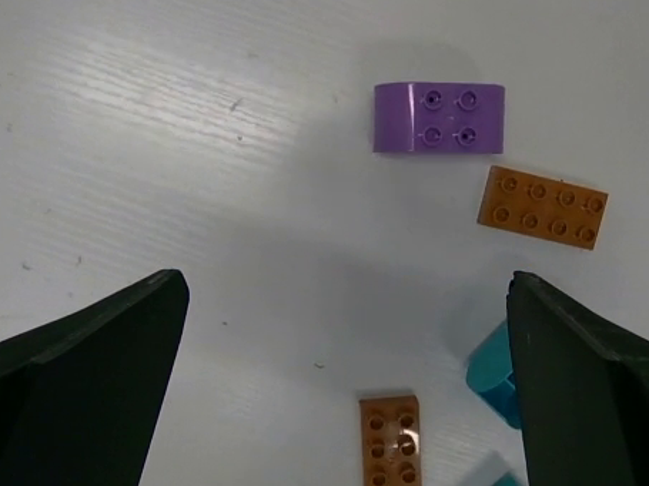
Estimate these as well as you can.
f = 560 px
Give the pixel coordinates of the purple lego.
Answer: (x=440, y=120)
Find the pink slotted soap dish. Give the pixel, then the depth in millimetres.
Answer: pink slotted soap dish not visible
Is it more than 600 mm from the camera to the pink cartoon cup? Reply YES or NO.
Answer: not in this picture
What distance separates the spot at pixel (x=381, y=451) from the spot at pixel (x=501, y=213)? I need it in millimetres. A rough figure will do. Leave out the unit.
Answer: 140
